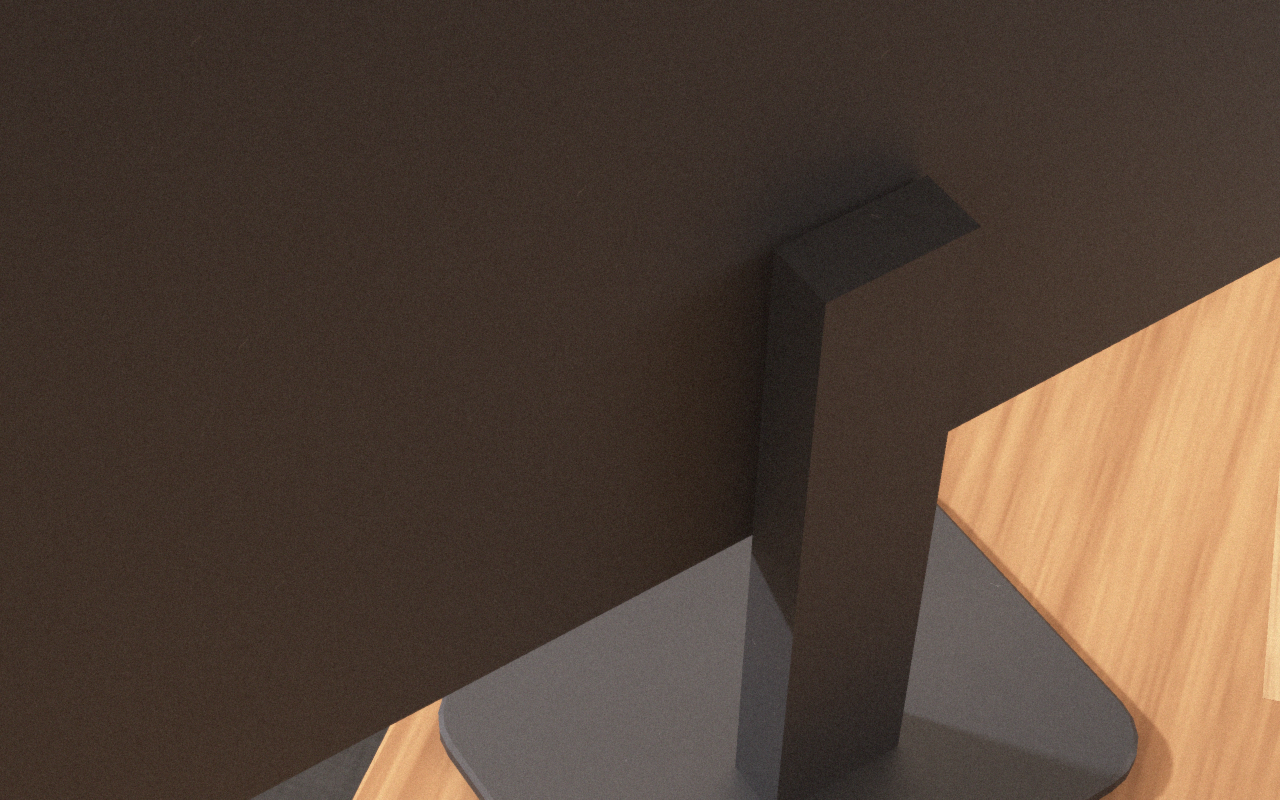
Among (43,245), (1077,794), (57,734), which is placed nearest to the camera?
(43,245)

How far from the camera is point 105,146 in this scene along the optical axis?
1.859 feet

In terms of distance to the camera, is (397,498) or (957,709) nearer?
(397,498)

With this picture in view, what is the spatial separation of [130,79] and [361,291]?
0.352 feet

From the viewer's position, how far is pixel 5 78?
0.538 meters

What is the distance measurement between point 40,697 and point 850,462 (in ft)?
0.831

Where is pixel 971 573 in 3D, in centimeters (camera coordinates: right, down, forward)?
(12.8, 6.7, 100.0)

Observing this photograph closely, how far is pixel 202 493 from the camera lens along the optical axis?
0.665 metres

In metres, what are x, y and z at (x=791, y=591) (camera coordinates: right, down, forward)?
(0.048, 0.061, 0.830)

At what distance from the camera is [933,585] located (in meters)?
0.996

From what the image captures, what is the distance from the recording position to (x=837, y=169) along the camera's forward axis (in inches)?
28.80

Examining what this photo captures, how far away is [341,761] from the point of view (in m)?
1.696

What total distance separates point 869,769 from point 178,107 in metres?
0.459

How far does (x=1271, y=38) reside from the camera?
821 millimetres

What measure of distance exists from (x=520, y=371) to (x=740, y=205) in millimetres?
76

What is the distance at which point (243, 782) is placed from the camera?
2.511ft

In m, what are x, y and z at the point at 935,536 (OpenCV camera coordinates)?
(0.115, 0.053, 1.012)

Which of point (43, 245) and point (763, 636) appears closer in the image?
point (43, 245)

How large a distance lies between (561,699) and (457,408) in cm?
27.9

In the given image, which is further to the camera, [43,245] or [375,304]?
[375,304]

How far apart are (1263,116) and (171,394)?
0.396 metres

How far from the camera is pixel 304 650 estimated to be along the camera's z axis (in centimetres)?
73.8

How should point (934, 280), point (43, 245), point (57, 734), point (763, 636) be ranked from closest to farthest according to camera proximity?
point (43, 245) → point (57, 734) → point (934, 280) → point (763, 636)
